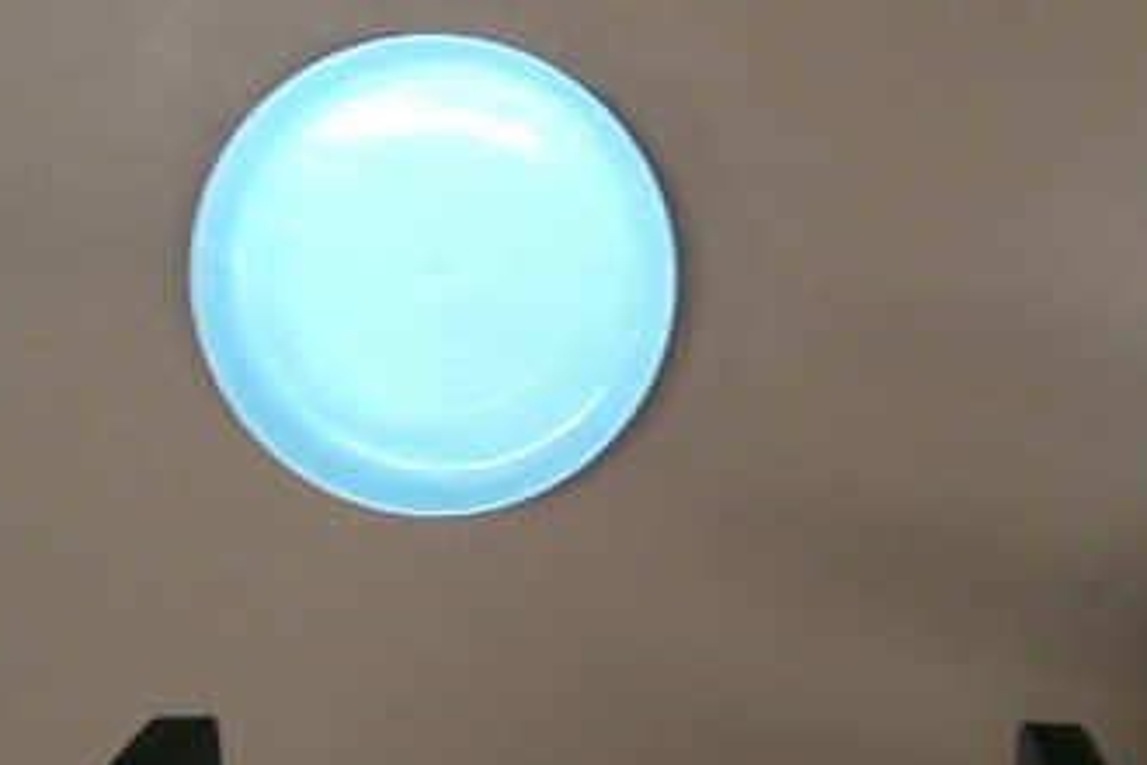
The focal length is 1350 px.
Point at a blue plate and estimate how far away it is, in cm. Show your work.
Location: (439, 279)
Opposite edges: (189, 276), (676, 276)
Span in pixels = 676 - 189 = 487 px
Actual span ≈ 18.7 cm
Depth = focal length * actual span / span in pixels = 1350 * 18.7 / 487 = 51.8 cm
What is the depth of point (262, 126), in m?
0.514
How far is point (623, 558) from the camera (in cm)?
54.3
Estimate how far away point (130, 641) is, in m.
0.542
